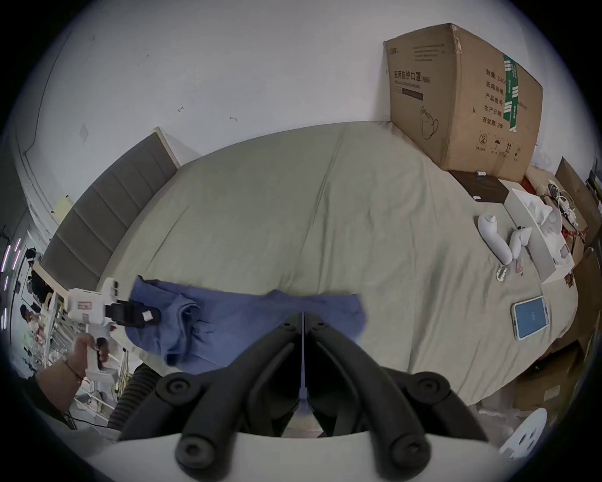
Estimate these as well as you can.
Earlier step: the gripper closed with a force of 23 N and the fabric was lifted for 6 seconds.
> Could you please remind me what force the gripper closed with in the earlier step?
The gripper closed with a force of 23 N.
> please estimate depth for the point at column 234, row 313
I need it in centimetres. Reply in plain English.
About 27.3 cm.
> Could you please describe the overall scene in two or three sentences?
A wide-angle view looks over a bed covered with a greenish-grey sheet, with a blue piece of fabric spread near the front and a hand-held gripper beside it on the left. A large cardboard box sits at the back right, with a phone-like device, some white objects and an open white box along the right side. Black gripper parts fill the bottom centre of the view, and a pale wall stands behind the bed.
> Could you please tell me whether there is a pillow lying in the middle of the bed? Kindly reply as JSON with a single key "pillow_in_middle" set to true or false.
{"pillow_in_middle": false}
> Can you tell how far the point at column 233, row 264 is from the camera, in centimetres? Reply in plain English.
It's 35.2 cm away.
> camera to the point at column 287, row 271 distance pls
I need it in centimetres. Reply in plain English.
I'd estimate 31.6 cm.
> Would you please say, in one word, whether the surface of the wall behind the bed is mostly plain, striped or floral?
Plain
